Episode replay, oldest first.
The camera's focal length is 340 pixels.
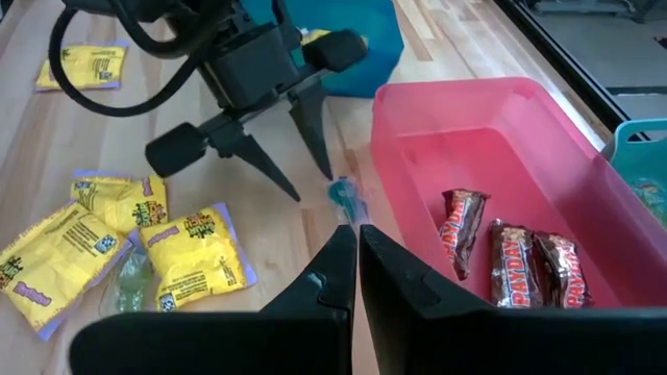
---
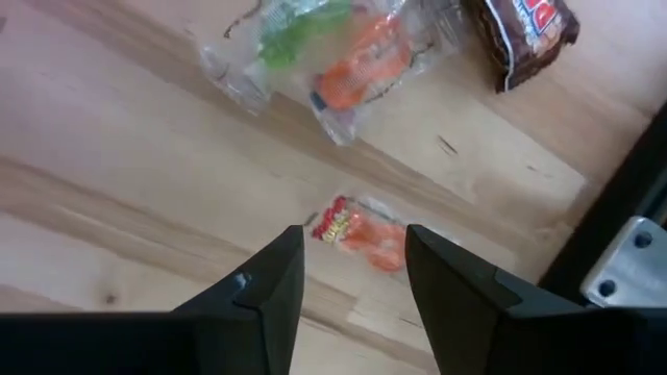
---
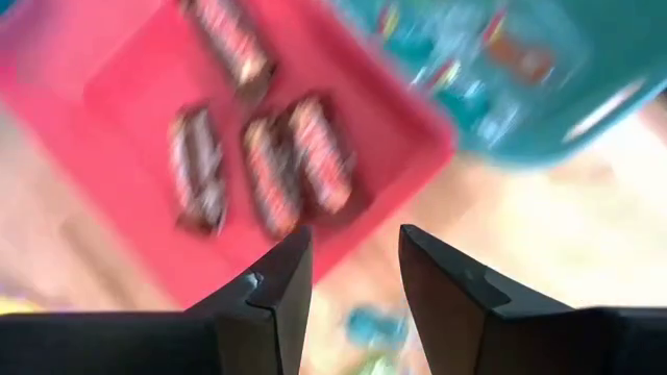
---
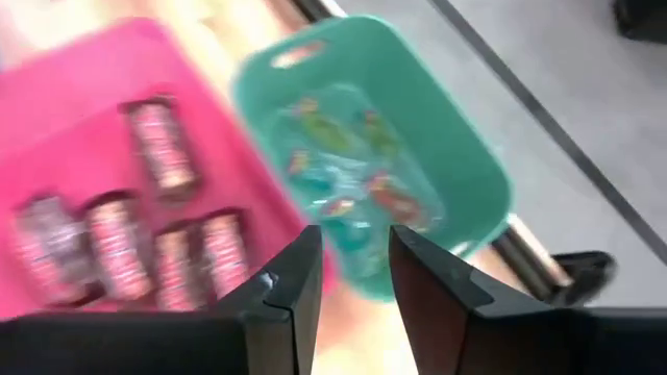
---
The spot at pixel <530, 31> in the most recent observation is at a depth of one hundred sixty-five centimetres.
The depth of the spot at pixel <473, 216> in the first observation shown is twenty-nine centimetres.
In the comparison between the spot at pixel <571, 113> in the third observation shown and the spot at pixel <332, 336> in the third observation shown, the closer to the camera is the spot at pixel <571, 113> in the third observation shown.
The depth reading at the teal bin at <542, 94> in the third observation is twenty-three centimetres.
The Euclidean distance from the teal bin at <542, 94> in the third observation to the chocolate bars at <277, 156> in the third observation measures nineteen centimetres.
